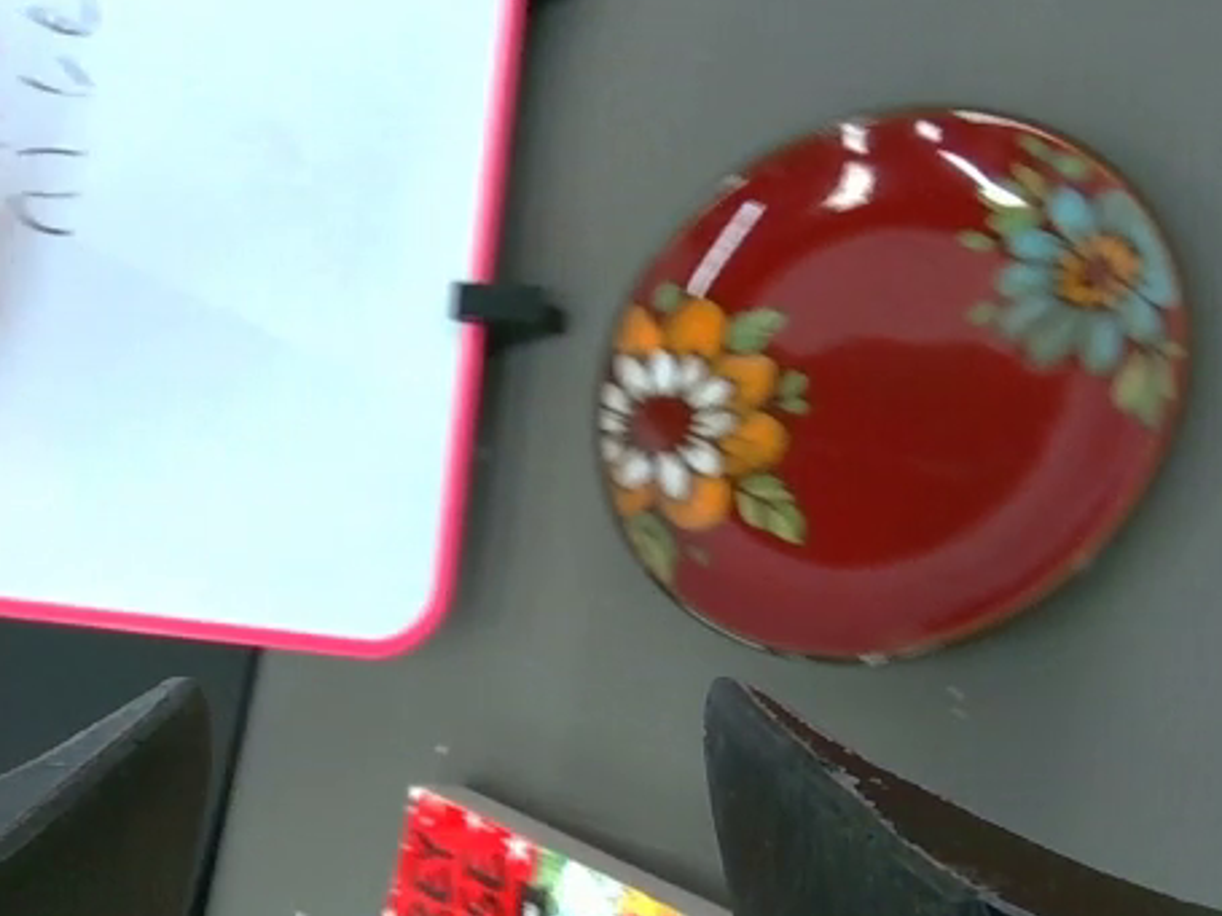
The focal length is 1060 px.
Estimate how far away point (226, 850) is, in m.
0.42
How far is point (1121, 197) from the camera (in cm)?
25.8
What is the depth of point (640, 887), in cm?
29.5
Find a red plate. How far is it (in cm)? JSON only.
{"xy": [898, 372], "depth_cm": 29.3}
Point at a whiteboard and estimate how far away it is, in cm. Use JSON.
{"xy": [57, 224], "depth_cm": 36.2}
